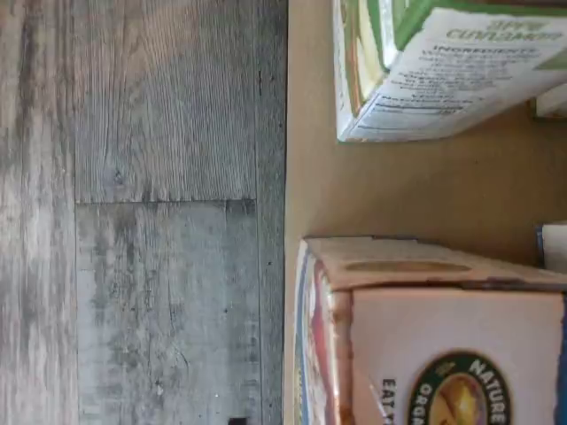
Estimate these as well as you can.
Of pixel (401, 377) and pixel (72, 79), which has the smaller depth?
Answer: pixel (401, 377)
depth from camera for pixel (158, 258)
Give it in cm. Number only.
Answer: 39.1
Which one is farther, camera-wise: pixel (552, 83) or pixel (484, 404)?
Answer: pixel (552, 83)
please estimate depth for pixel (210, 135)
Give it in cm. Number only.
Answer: 39.0
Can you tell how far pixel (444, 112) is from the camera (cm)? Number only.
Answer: 20.7
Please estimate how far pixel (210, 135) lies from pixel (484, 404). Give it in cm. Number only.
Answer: 31.5
